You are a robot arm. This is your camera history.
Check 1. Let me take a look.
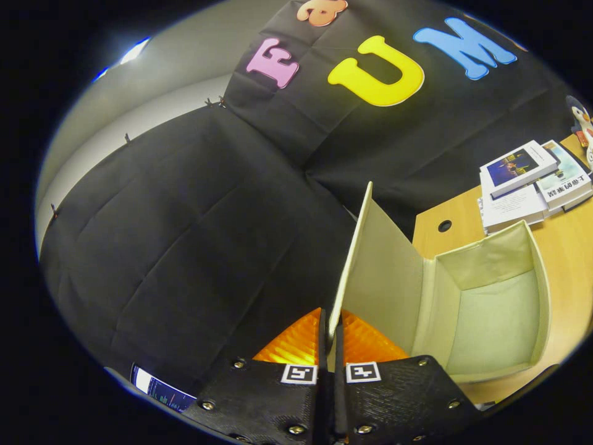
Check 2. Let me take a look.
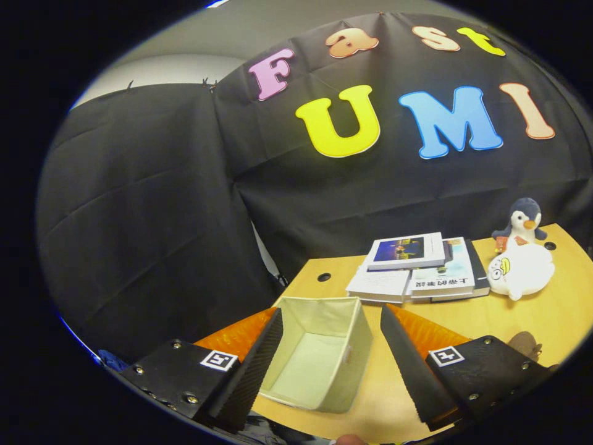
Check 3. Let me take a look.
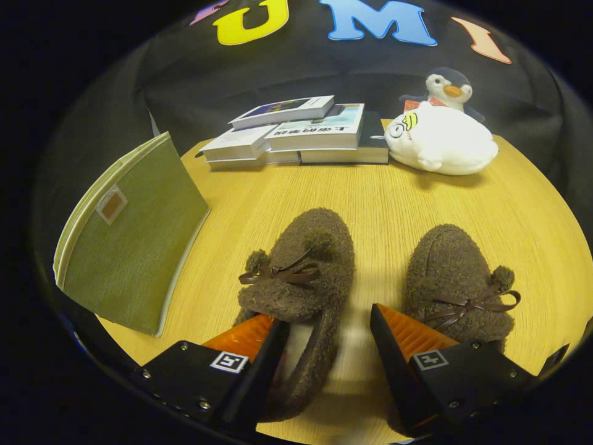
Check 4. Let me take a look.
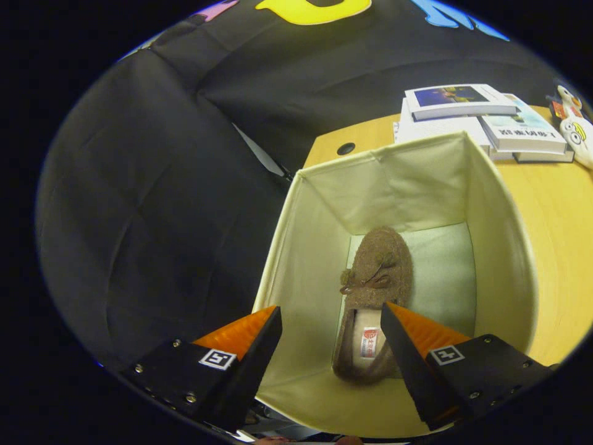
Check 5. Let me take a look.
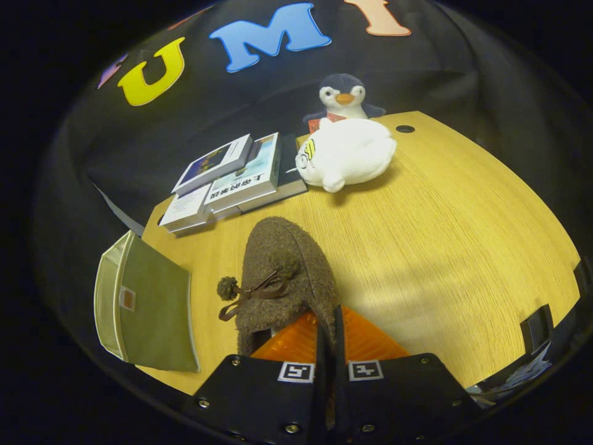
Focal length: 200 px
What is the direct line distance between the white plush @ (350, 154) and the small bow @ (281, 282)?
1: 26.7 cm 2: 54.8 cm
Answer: 1
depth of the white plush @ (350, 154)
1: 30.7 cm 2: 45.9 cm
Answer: 1
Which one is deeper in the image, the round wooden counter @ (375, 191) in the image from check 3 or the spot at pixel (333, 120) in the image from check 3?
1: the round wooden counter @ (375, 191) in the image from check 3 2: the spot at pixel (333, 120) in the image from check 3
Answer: 2
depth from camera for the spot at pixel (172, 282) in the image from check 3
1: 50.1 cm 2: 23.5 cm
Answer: 2
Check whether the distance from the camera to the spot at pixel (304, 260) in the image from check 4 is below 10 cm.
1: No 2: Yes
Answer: 1
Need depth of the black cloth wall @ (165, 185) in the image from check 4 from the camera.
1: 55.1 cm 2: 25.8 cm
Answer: 1
